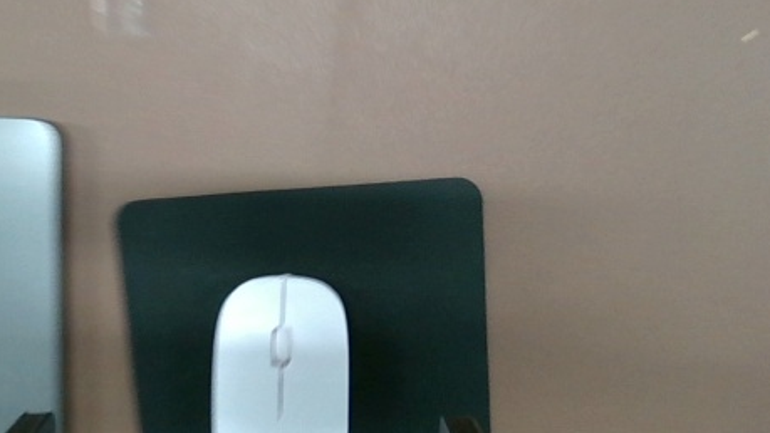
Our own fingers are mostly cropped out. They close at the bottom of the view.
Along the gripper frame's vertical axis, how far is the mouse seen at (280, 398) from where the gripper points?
Down by 3.9 centimeters.
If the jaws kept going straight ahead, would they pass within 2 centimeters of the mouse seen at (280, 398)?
No.
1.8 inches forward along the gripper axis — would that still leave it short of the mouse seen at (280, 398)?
Yes.
